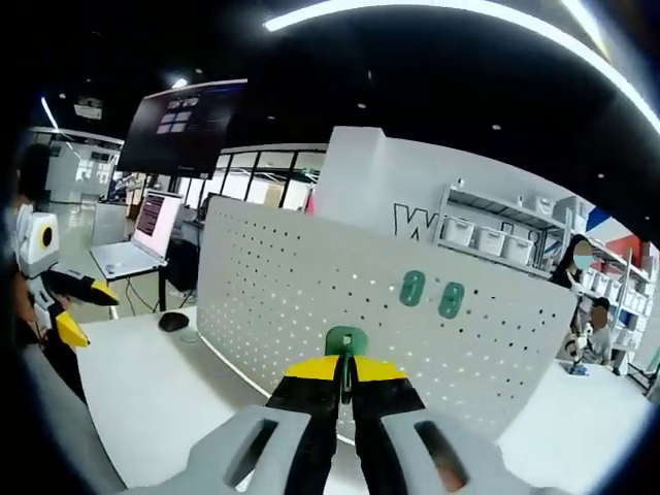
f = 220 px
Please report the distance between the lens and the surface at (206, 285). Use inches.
17.3 inches
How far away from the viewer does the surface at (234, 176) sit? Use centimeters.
459.3 centimeters
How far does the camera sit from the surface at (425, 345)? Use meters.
0.245 meters
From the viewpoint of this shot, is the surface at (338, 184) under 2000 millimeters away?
no
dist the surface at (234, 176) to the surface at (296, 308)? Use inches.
209.3 inches
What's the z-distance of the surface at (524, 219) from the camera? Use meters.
1.860 meters
